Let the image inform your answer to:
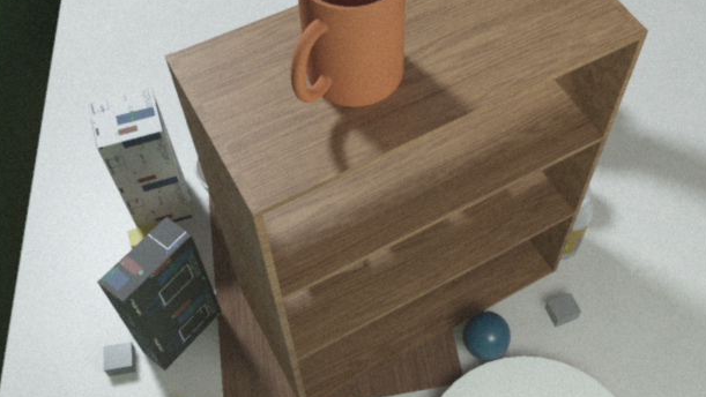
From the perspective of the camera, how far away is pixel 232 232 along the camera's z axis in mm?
796

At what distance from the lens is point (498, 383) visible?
96.1 centimetres

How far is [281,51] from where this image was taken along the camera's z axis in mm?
667

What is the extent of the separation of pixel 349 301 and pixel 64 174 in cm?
48.9

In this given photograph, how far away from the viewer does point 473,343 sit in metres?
0.956

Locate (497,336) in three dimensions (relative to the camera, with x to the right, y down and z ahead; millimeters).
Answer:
(164, 157, 949)

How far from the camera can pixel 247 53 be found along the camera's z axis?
2.187ft

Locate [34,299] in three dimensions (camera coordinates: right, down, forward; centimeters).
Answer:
(-38.4, 12.2, 105.2)

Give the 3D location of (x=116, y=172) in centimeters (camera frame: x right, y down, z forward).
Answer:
(-26.9, -3.0, 97.8)

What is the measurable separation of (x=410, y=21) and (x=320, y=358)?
463 mm

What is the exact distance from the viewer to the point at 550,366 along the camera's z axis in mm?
961

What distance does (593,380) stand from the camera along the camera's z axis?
949 mm

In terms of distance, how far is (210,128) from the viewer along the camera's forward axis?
0.629 m

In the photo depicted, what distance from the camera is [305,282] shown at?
72.2 centimetres

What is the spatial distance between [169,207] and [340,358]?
28.8 cm
